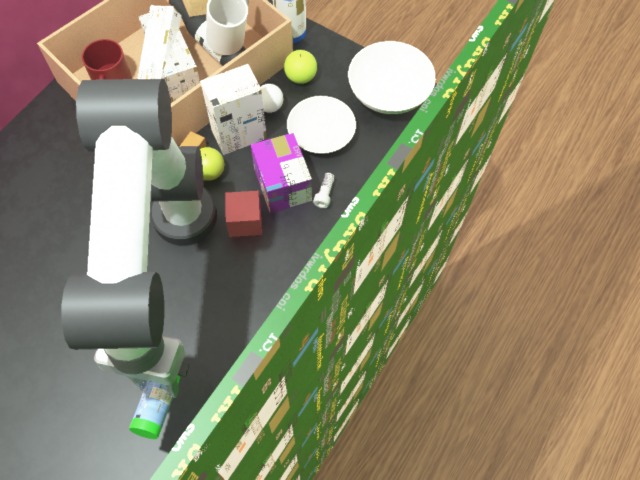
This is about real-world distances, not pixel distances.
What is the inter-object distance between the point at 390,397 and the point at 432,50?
1.318 metres

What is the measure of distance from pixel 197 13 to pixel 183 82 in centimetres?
15.6

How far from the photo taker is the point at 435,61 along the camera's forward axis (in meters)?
2.606

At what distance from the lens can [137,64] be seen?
150.0cm

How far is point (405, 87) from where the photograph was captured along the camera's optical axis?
1.476 m

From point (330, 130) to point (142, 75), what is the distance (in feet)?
1.265

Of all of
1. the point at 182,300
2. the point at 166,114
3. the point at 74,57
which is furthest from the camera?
the point at 74,57

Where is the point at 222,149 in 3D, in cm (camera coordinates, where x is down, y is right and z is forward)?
(-17.9, -19.2, 138.7)

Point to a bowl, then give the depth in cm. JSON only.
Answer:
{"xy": [321, 124], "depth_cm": 143.5}

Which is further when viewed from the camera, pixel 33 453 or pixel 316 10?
pixel 316 10

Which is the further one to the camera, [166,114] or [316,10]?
[316,10]

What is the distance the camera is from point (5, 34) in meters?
1.572

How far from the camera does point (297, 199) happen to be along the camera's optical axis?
133.5 cm

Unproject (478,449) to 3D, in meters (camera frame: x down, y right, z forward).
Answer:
(0.597, 0.451, 2.001)

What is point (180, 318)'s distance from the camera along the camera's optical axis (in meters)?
1.257

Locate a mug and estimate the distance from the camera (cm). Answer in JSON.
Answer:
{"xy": [105, 58], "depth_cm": 147.8}

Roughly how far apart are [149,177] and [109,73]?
607mm

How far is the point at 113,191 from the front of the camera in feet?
2.822

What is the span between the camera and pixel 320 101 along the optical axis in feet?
4.712
